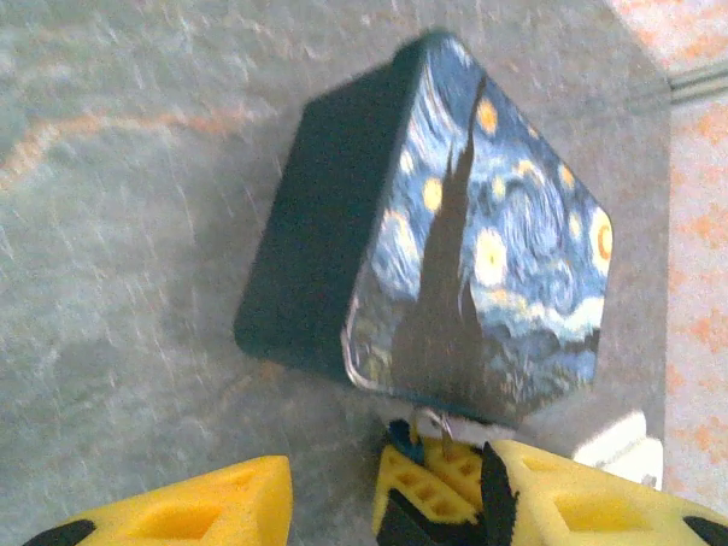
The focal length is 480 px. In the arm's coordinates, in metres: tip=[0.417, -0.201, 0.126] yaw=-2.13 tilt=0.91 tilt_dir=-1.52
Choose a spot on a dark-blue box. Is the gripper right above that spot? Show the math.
Dark-blue box: pixel (482, 241)
Going straight down, the gripper lands at: (166, 392)
Gap right in the image ~ 0.089 m
Gap up in the image ~ 0.054 m
Image right, in the arm's axes = (cos(yaw), sin(yaw)) = (cos(-2.13), sin(-2.13)) = (-0.531, -0.848)
Image up, in the arm's axes = (-sin(yaw), cos(yaw)) = (0.848, -0.531)
Move = gap right * image right + gap up * image up = 0.089 * (-0.531, -0.848) + 0.054 * (0.848, -0.531) = (-0.001, -0.104) m
Goal = tip + move = (0.417, -0.201) + (-0.001, -0.104) = (0.416, -0.305) m
Distance to move = sqrt((-0.001)**2 + (-0.104)**2) = 0.104 m
Lined up (within 0.02 m)? 0.104 >= 0.02, so no
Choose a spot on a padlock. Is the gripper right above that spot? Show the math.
Padlock: pixel (407, 444)
Going straight down, the gripper lands at: (166, 392)
Gap right in the image ~ 0.111 m
Gap up in the image ~ -0.040 m
Image right, in the arm's axes = (cos(yaw), sin(yaw)) = (cos(-2.13), sin(-2.13)) = (-0.531, -0.848)
Image up, in the arm's axes = (-sin(yaw), cos(yaw)) = (0.848, -0.531)
Move = gap right * image right + gap up * image up = 0.111 * (-0.531, -0.848) + (-0.040) * (0.848, -0.531) = (-0.093, -0.073) m
Goal = tip + move = (0.417, -0.201) + (-0.093, -0.073) = (0.324, -0.274) m
Distance to move = sqrt((-0.093)**2 + (-0.073)**2) = 0.118 m
Lined up (within 0.02 m)? 0.118 >= 0.02, so no
